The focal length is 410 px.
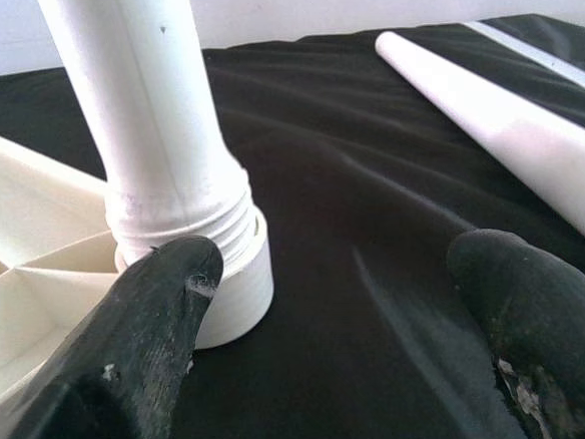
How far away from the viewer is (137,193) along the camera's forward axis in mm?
114

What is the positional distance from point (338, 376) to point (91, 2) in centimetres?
13.7

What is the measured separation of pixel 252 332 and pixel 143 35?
11.8 cm

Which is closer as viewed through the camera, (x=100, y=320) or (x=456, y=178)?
(x=100, y=320)

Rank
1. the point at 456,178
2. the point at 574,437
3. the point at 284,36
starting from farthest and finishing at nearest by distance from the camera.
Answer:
the point at 284,36
the point at 456,178
the point at 574,437

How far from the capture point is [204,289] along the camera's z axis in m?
0.091

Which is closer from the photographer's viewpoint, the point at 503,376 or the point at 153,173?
the point at 503,376

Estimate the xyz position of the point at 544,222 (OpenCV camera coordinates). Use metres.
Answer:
(0.149, 0.001, 0.235)

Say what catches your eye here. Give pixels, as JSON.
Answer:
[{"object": "loose leg", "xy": [525, 133]}]

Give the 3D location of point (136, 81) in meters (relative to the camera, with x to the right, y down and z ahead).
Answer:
(-0.037, -0.033, 0.097)

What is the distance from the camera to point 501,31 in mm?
537

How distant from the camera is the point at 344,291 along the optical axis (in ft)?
0.614

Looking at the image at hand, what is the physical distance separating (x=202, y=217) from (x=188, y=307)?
0.042 metres

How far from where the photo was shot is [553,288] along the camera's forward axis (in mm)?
69

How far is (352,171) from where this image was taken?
0.866ft

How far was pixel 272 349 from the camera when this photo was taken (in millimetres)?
163

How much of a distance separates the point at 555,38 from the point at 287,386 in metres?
0.591

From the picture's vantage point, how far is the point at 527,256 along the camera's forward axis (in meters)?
0.077
